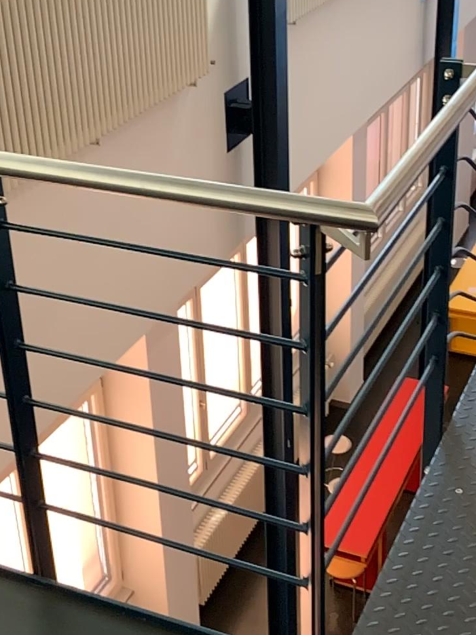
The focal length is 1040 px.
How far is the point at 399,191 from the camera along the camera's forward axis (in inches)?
65.2

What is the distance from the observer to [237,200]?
1.60m

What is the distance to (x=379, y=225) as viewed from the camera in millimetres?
1631

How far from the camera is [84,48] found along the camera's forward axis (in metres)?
4.19

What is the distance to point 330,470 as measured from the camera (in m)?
2.07

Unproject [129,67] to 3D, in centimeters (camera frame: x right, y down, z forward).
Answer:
(-48, -110, 453)

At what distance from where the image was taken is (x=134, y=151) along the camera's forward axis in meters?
4.67

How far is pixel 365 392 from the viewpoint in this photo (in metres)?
2.11

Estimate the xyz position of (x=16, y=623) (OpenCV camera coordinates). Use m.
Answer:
(-0.45, 0.62, 2.18)

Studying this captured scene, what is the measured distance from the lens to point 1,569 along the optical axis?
231cm

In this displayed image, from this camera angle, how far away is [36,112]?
3930 millimetres
